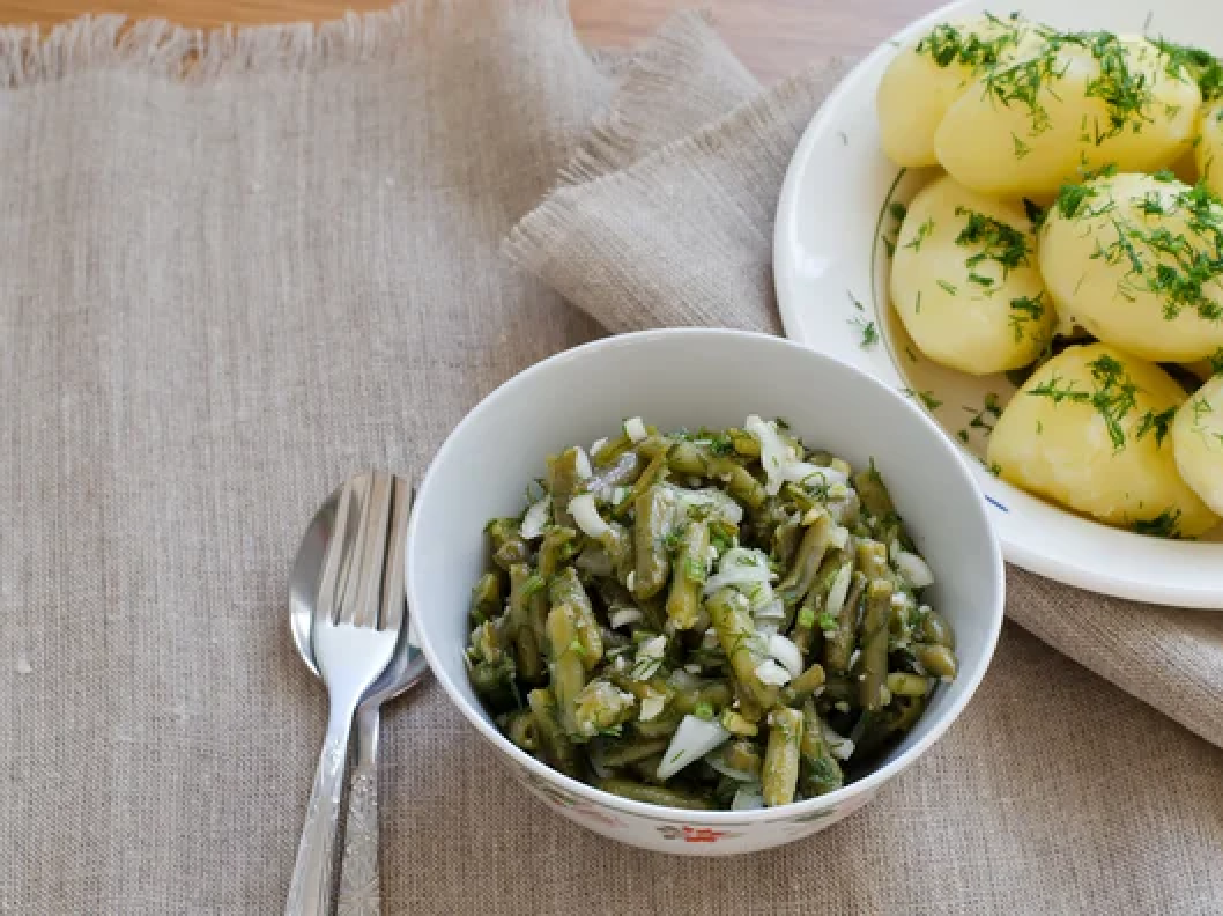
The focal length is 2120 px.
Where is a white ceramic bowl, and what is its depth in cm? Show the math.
Location: (692, 403)
Edges: (414, 510), (1002, 565)
Size in the image = √((1002 - 414)² + (565 - 510)²) = 591 px
True size ≈ 14.1 cm
Distance from the camera = focal length × true size / size in the image = 2120 × 14.1 / 591 = 50.6 cm
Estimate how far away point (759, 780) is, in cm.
46.5
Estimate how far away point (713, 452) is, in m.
0.51
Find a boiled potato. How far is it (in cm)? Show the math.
Location: (1069, 116)
Edges: (935, 146), (1196, 84)
Size in the image = √((1196 - 935)² + (146 - 84)²) = 268 px
True size ≈ 6.9 cm
Distance from the camera = focal length × true size / size in the image = 2120 × 6.9 / 268 = 54.6 cm
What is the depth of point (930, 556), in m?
0.51
